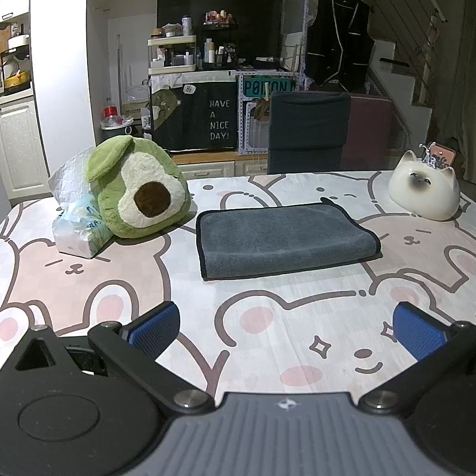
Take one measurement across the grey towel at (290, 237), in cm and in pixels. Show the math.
Real size ≈ 29.7 cm
Opposite edges: (197, 248), (366, 229)
Size in the image = √((366 − 197)² + (248 − 229)²) = 170 px
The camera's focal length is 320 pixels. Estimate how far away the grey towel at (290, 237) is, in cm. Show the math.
Depth = focal length × real size ÷ size in the image = 320 × 29.7 ÷ 170 = 55.9 cm
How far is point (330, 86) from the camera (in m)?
2.079
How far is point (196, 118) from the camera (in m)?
2.107
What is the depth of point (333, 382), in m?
0.343
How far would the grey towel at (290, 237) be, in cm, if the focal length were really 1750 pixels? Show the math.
Depth = focal length × real size ÷ size in the image = 1750 × 29.7 ÷ 170 = 305.7 cm
